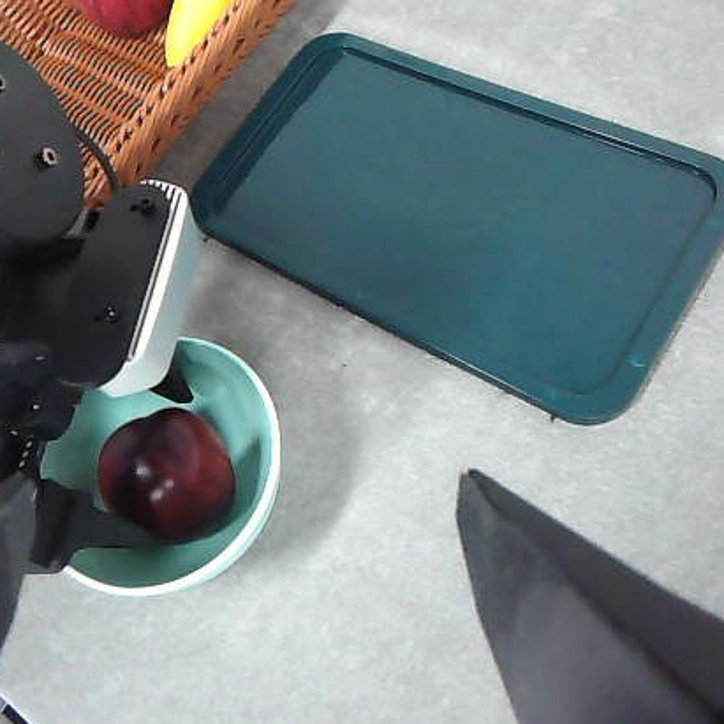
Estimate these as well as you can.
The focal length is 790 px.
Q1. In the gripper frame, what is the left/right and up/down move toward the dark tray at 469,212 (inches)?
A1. Right: 4.8 inches, down: 1.4 inches

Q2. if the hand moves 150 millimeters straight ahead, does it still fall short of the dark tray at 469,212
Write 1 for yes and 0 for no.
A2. 1

